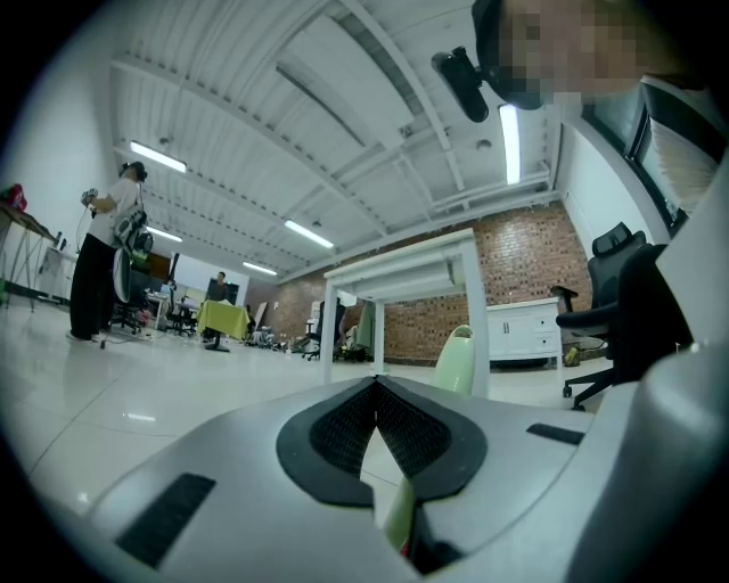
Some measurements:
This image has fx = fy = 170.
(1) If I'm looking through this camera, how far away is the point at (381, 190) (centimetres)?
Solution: Roughly 276.1 centimetres.
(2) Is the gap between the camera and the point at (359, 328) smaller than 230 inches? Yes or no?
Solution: yes
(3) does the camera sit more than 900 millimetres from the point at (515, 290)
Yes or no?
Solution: yes
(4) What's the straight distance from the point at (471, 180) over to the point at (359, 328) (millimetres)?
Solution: About 3075 millimetres, straight-line.
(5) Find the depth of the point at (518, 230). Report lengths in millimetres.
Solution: Maybe 2110 millimetres.
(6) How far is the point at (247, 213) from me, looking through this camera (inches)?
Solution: Approximately 125.2 inches.
